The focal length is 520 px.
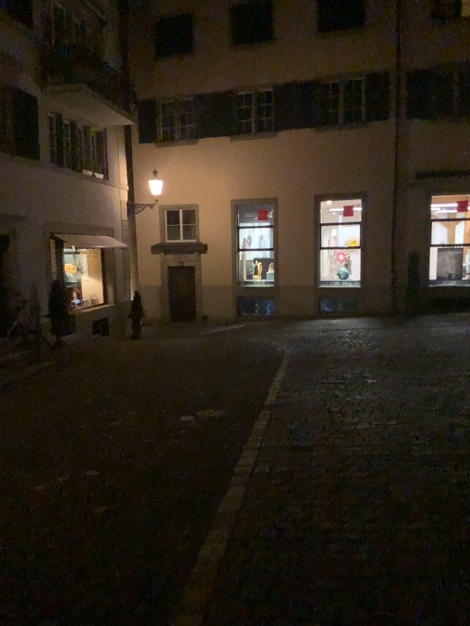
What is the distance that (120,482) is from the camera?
3.93 meters

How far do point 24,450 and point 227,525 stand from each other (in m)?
2.18

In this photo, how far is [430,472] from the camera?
155 inches

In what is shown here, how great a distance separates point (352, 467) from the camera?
4.10 m

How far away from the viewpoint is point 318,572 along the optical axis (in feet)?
8.80

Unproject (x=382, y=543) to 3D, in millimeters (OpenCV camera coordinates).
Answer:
(835, 1339, 2938)

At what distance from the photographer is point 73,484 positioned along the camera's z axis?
3871 millimetres

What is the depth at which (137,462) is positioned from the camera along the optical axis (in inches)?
170

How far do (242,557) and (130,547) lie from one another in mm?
661

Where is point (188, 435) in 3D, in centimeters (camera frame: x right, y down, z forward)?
(-44, 124, 498)

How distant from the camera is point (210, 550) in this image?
2947 mm

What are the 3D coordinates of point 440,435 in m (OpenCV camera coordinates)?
(1.88, 1.18, 4.73)

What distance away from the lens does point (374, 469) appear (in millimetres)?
4023

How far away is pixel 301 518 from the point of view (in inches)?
129
